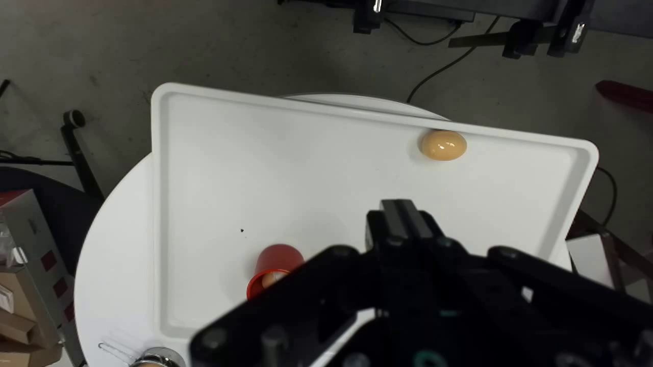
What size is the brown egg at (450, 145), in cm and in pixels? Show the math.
Physical span: about 6.3 cm
Edges: (421, 145), (466, 145)
Apparent span = 466 - 421 = 45 px
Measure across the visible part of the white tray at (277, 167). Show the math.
Physical span: about 67.4 cm
Edges: (153, 211), (575, 211)
Apparent span = 575 - 153 = 422 px
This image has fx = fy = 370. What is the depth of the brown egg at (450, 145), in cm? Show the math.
Distance from the camera = focal length * physical span / apparent span = 370 * 6.3 / 45 = 51.8 cm
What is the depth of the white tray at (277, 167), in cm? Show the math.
Distance from the camera = focal length * physical span / apparent span = 370 * 67.4 / 422 = 59.1 cm
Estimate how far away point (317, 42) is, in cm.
130.7
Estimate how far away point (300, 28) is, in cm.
129.2
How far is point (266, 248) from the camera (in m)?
0.649
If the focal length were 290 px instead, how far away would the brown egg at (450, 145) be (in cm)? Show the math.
Distance from the camera = focal length * physical span / apparent span = 290 * 6.3 / 45 = 40.6 cm
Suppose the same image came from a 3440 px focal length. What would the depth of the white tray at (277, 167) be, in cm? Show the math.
Distance from the camera = focal length * physical span / apparent span = 3440 * 67.4 / 422 = 549.4 cm
